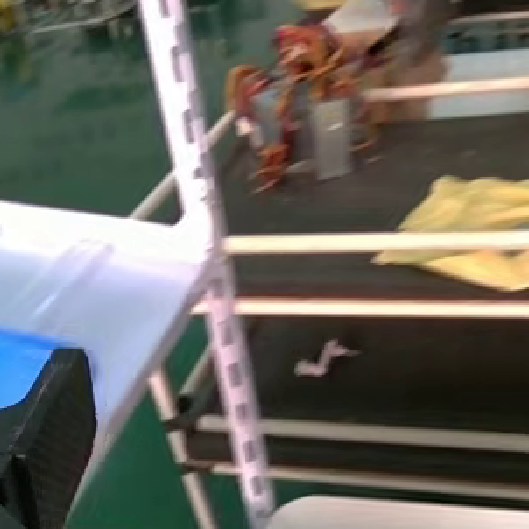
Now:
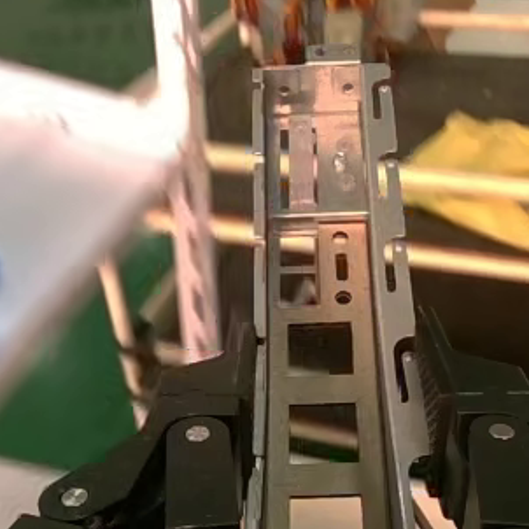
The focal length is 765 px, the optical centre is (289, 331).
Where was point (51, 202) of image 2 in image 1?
[113, 311]
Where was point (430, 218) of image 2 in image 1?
[425, 274]
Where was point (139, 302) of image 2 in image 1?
[181, 381]
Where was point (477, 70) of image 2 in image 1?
[457, 134]
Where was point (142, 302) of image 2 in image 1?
[184, 381]
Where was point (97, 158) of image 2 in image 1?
[142, 272]
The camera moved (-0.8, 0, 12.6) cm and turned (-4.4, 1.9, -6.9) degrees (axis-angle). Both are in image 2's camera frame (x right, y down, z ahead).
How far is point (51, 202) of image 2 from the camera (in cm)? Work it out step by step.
Same point in image 1: (113, 311)
Lens distortion: small
With the camera's turn undone = (113, 311) rotated by (4.4, -1.9, 6.9) degrees = (92, 229)
Parallax in x = 92 - 51 = 41 px
Pixels from centre = 92 - 289 = -197 px
Depth = (focal length * move right - pixels from centre * move ahead) / parallax = (765 * (-0.8) - (-197) * 12.6) / 41 = (-612 - (-2482.2)) / 41 = 1870.2 / 41 = 45.6 cm
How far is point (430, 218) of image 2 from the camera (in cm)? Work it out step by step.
Same point in image 1: (425, 274)
Lens distortion: small
With the camera's turn undone = (425, 274) rotated by (4.4, -1.9, 6.9) degrees = (409, 230)
Parallax in x = 409 - 430 = -21 px
Pixels from centre = 409 - 289 = 120 px
Depth = (focal length * move right - pixels from centre * move ahead) / parallax = (765 * (-0.8) - 120 * 12.6) / (-21) = (-612 - 1512) / (-21) = -2124 / (-21) = 101.1 cm
